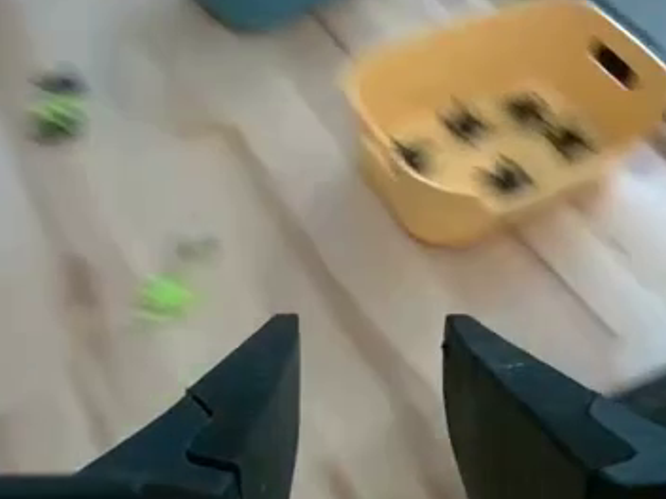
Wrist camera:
the yellow tray at (x=508, y=104) longest visible dimension:
15.9 centimeters
